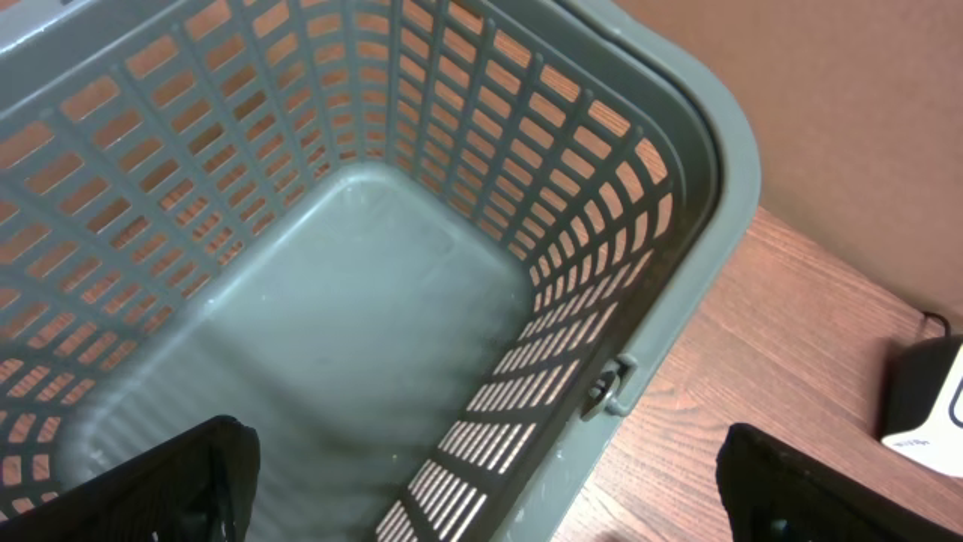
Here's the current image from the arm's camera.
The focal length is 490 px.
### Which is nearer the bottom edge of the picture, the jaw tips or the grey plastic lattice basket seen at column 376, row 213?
The jaw tips.

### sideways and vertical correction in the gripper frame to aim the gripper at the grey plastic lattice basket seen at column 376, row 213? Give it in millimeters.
Left by 101 millimeters and down by 82 millimeters.

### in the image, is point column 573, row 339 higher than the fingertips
Yes.

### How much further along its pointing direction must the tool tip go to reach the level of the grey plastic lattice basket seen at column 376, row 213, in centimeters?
37.1 centimeters.

